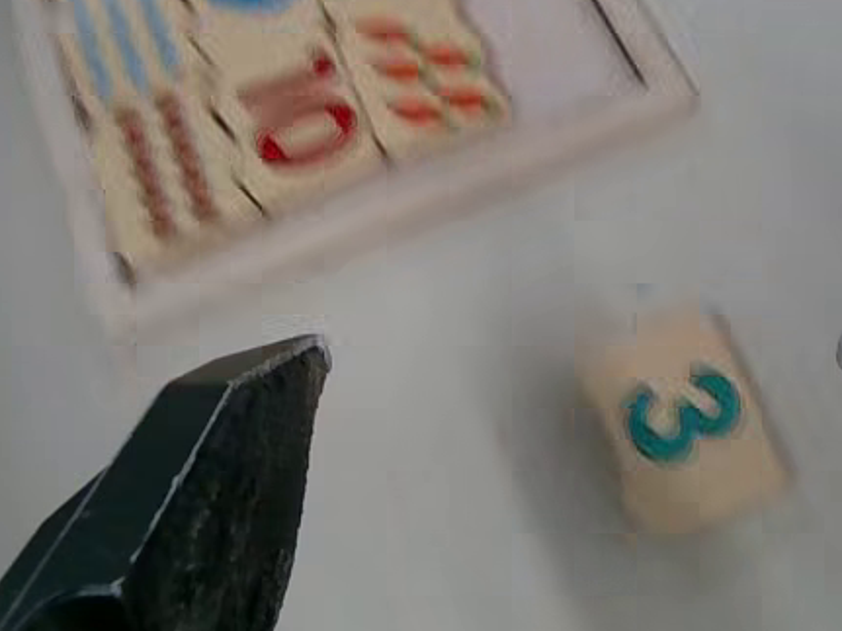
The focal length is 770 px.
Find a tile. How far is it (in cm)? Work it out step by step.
Location: (419, 61)
Endpoints: (361, 95), (482, 44)
Apparent span = sqrt((482 - 361)^2 + (95 - 44)^2) = 131 px
Actual span: about 2.8 cm
Distance = focal length * actual span / apparent span = 770 * 2.8 / 131 = 16.5 cm
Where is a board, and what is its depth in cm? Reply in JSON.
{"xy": [288, 49], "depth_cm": 16.0}
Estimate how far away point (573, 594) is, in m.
0.127
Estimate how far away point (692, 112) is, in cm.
15.6
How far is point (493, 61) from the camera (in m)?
0.160
